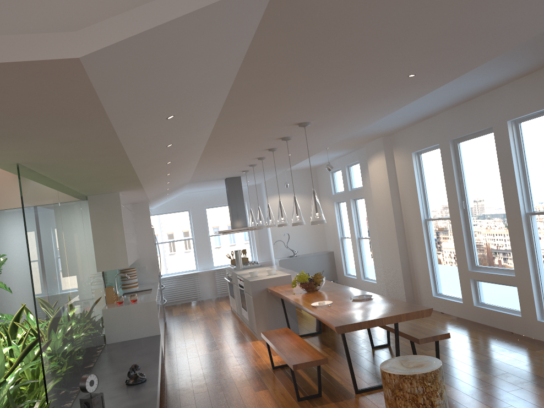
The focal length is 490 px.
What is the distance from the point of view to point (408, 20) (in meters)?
2.43

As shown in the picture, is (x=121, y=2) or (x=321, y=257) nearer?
(x=121, y=2)

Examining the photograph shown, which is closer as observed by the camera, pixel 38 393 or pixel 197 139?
pixel 38 393

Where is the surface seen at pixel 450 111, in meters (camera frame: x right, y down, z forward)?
(2.24, -1.16, 6.17)

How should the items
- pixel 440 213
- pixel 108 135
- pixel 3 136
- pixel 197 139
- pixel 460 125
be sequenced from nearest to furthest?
pixel 3 136, pixel 108 135, pixel 197 139, pixel 460 125, pixel 440 213

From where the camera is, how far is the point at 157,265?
29.1 feet

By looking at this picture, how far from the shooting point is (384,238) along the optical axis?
8220mm

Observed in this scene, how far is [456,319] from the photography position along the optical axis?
21.3ft

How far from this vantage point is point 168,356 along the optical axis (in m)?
6.58

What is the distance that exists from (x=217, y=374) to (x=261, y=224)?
2602mm

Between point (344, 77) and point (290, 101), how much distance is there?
569mm

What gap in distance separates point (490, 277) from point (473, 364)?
1453 mm

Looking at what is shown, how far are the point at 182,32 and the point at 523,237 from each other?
15.1 feet

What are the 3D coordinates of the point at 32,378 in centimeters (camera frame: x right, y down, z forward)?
(-195, 142, 395)

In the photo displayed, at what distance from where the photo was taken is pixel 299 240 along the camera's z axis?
37.6 feet

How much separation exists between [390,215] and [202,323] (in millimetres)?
3738

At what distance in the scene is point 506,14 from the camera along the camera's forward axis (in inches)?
100

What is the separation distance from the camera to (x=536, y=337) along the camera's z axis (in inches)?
204

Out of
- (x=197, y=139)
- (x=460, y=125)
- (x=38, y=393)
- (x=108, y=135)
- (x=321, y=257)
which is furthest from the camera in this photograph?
(x=321, y=257)

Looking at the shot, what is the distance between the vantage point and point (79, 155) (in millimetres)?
3386

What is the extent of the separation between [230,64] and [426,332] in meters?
3.25

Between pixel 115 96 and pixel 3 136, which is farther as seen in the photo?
pixel 3 136

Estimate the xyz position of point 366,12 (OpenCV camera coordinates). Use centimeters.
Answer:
(44, -88, 226)
